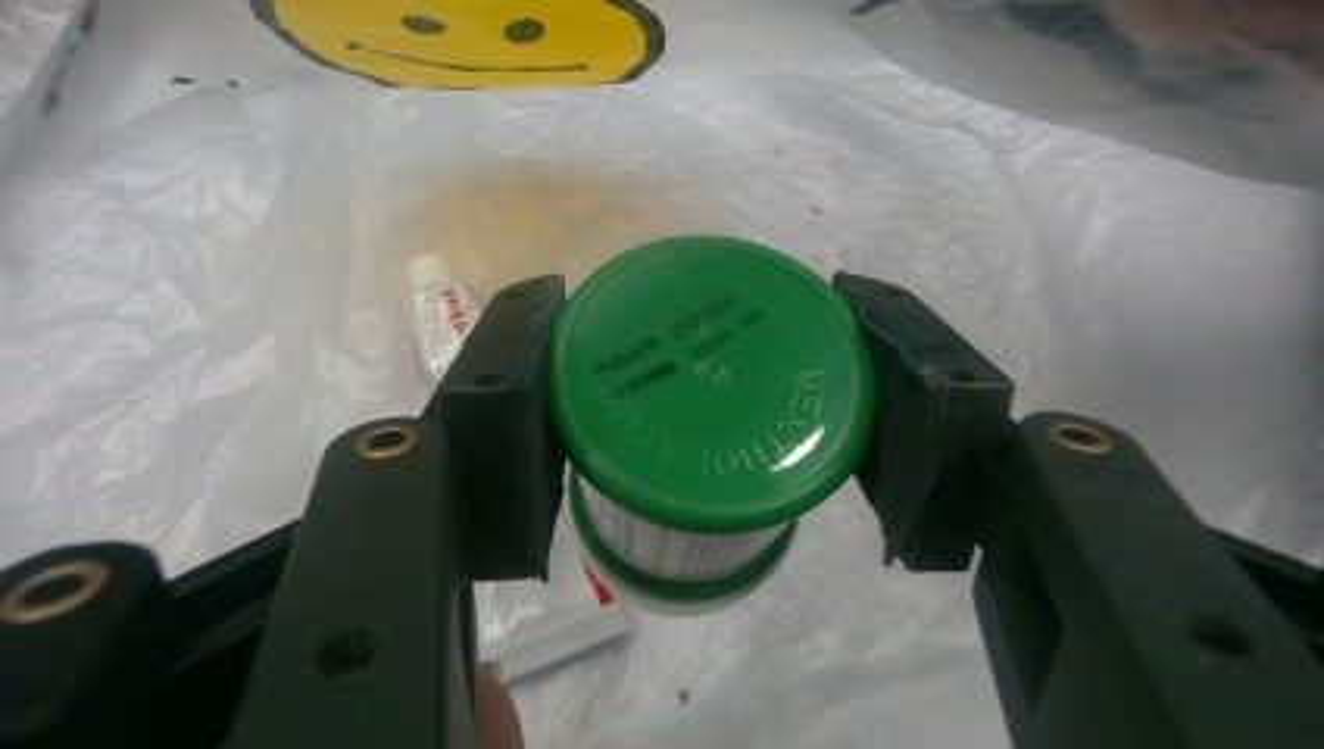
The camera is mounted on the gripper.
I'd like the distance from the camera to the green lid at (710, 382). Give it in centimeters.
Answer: ~7.5 centimeters
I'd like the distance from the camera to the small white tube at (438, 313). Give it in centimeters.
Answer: ~20.2 centimeters
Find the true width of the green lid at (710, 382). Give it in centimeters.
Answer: ~3.5 centimeters
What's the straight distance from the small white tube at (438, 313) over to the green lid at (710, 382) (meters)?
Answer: ~0.147 meters
